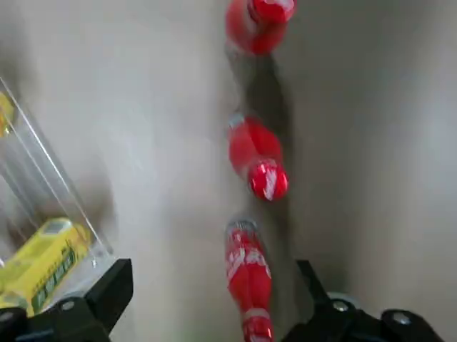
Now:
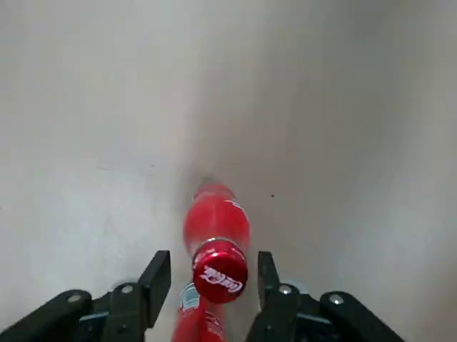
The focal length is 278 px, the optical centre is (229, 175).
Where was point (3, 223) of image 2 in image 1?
[63, 85]
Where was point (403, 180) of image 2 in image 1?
out of view
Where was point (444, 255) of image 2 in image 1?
out of view
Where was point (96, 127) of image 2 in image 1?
out of view
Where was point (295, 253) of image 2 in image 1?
[326, 74]
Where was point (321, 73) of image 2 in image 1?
out of view
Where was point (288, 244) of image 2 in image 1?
[319, 67]
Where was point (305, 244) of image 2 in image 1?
[335, 65]
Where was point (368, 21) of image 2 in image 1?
out of view
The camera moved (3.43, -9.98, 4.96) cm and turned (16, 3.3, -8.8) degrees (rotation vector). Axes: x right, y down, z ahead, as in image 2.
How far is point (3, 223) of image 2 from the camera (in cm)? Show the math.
Match in image 1: (63, 85)
Lens distortion: small
Without the rotation = (63, 85) rotated by (-16, -3.3, 8.8) degrees = (61, 139)
Parallax in y = 139 - 223 = -84 px
Pixels from centre = 139 - 175 = -36 px
Depth = (focal length · move down - pixels from centre · move ahead) / parallax = (278 · (-9.98) - (-36) · 4.96) / (-84) = (-2774.44 - (-178.56)) / (-84) = -2595.88 / (-84) = 30.9 cm
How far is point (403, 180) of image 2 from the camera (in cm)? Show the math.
Match in image 1: out of view, so can't triangulate
Depth ≈ 32.8 cm
